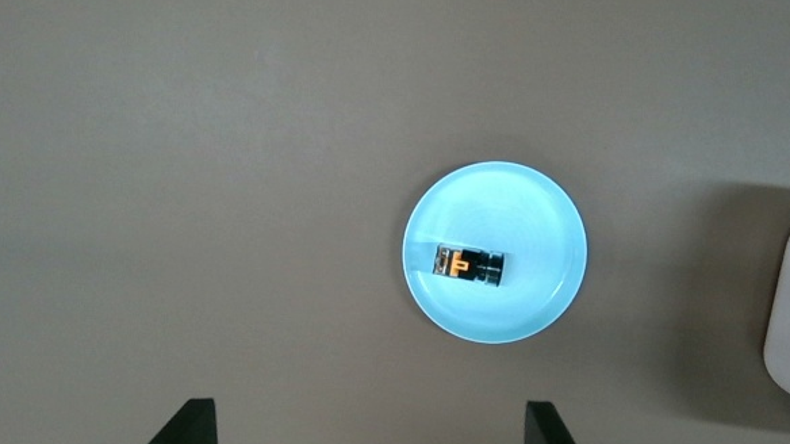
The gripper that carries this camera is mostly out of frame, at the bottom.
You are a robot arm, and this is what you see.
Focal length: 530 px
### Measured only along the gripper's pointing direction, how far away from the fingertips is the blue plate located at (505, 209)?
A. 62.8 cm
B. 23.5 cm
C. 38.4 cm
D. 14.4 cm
C

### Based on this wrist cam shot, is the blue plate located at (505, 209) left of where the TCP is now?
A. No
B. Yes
A

